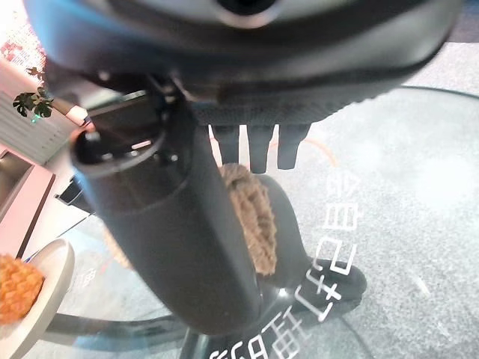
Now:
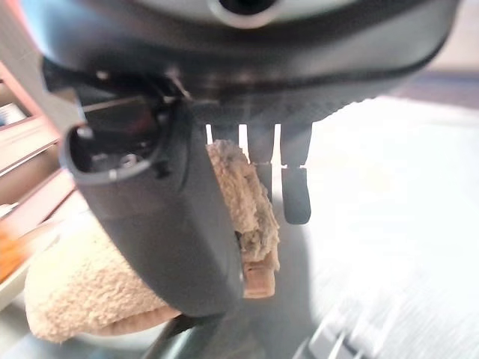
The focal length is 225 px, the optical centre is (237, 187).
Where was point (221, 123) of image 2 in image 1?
on the gripper
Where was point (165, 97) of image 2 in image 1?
on the gripper
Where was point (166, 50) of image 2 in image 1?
on the gripper
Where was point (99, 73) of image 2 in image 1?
on the gripper
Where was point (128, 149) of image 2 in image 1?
on the gripper
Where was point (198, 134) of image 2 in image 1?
on the gripper
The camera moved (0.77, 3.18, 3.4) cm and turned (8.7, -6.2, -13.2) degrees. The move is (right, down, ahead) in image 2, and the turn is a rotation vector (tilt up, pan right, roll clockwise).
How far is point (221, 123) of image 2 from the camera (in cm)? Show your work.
Match in image 1: it moves with the camera, so can't triangulate
Estimated depth: about 7.8 cm
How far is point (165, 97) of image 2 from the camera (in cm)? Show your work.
Match in image 1: it moves with the camera, so can't triangulate
Estimated depth: about 5.5 cm
